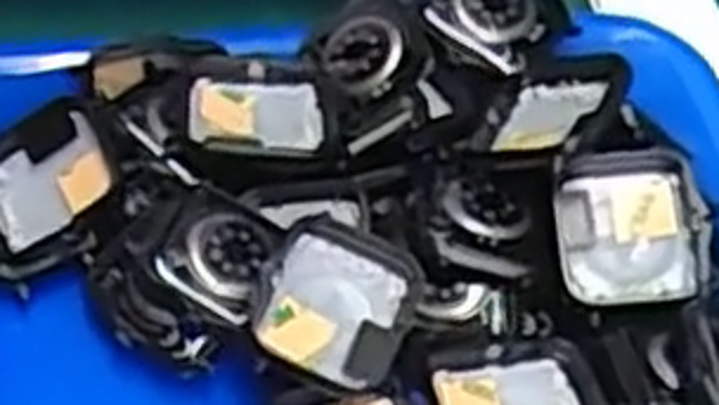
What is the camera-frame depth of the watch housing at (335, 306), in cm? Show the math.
Opposite edges: (374, 237), (307, 380)
Physical size across the view ~ 4.0 cm
Apparent size = sqrt((374 - 307)**2 + (380 - 237)**2) = 158 px
Focal length ~ 1510 px
Depth = focal length * physical size / apparent size = 1510 * 4.0 / 158 = 38.2 cm
